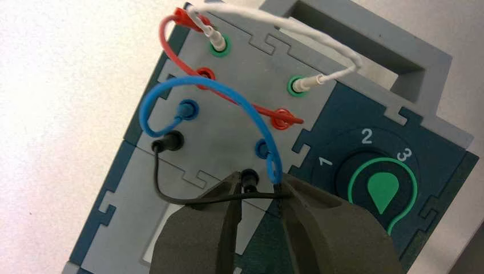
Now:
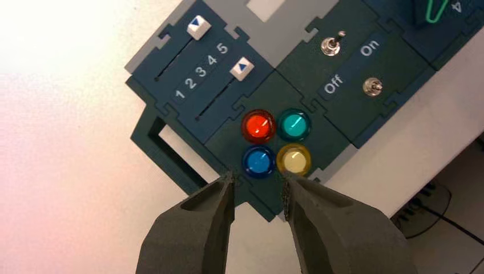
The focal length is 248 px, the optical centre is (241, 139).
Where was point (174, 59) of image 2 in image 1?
out of view
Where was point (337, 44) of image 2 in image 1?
out of view
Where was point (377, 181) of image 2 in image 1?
out of view
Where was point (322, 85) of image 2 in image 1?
out of view
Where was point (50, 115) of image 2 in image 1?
out of view
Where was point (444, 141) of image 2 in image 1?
[429, 263]
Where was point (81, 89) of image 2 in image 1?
out of view
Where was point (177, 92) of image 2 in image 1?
out of view
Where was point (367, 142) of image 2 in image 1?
out of view
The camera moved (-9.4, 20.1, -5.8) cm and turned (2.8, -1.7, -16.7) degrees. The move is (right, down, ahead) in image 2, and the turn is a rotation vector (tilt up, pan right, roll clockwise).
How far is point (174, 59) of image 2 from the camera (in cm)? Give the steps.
In image 1: out of view, so can't triangulate
Depth by eye ≈ 23.9 cm
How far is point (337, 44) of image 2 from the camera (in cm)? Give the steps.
In image 1: out of view, so can't triangulate
Depth by eye ≈ 22.9 cm
